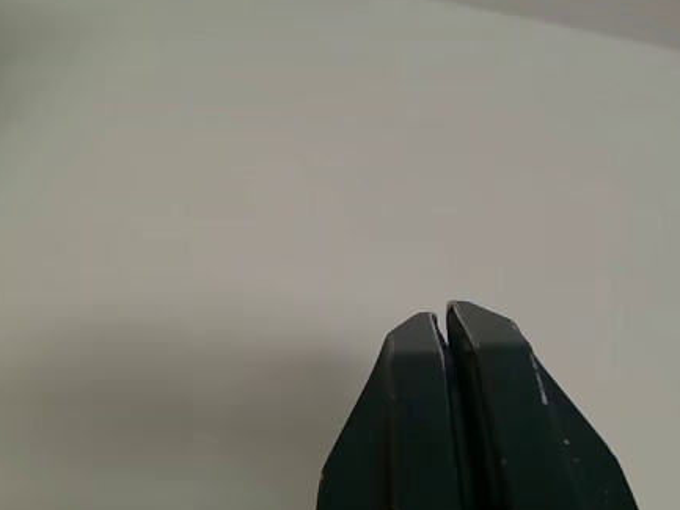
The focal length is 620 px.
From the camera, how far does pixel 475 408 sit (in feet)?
0.22

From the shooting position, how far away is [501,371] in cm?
7.0

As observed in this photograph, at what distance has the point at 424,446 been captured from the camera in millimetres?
62

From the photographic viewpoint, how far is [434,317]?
0.289 ft

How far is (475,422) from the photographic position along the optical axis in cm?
6.7

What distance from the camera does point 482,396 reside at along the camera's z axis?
0.220ft

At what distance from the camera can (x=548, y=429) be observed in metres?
0.06

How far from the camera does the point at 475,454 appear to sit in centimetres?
6.5
